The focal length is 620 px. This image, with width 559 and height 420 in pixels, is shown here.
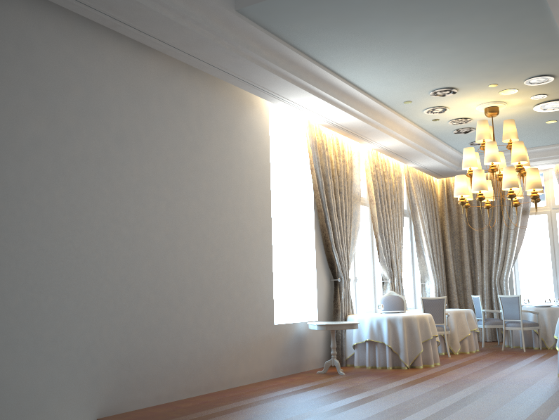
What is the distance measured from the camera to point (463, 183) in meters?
10.5

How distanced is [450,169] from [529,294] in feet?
27.7

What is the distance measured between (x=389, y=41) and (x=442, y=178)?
8.72 meters

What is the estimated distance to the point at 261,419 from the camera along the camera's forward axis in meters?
6.09

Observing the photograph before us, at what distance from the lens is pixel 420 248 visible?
14.8 m

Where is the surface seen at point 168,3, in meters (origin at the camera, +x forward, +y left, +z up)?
(6.24, 1.13, 2.08)

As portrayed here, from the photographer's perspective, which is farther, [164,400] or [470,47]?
[470,47]

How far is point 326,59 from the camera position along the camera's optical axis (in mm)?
8400

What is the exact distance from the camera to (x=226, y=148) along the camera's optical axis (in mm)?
8614

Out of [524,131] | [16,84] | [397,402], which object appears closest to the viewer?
[16,84]

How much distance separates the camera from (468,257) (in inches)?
610

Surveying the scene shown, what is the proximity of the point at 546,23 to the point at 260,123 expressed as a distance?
4.07 m

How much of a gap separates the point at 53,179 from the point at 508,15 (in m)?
5.36

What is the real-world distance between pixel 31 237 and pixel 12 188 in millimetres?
486

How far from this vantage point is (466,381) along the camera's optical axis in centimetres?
846

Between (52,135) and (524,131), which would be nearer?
(52,135)

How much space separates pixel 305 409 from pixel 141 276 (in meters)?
2.30

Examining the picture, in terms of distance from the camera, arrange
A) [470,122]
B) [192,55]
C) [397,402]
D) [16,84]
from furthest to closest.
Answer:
[470,122]
[192,55]
[397,402]
[16,84]

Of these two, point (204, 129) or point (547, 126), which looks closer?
point (204, 129)

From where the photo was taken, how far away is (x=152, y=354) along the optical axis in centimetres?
699

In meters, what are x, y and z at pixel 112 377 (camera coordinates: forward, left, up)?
(6.46, 1.75, -1.75)

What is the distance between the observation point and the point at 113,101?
6838mm

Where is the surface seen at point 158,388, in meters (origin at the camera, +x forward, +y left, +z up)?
(7.03, 1.37, -2.02)
